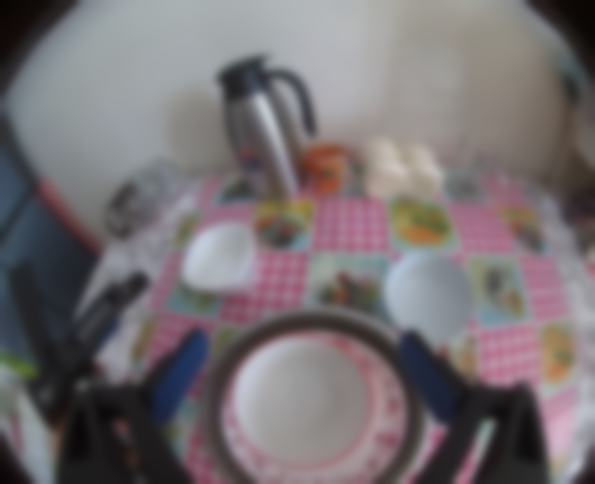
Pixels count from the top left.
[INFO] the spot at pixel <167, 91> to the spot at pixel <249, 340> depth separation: 148 mm
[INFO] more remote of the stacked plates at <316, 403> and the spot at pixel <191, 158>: the spot at pixel <191, 158>
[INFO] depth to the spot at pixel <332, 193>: 414 mm
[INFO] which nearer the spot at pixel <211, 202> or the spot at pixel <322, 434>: the spot at pixel <322, 434>
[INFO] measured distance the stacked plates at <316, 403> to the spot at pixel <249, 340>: 97 mm
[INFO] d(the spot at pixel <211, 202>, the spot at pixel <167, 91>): 331 mm
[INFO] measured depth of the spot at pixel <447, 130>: 376 mm
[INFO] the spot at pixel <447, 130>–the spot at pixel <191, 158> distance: 671 mm
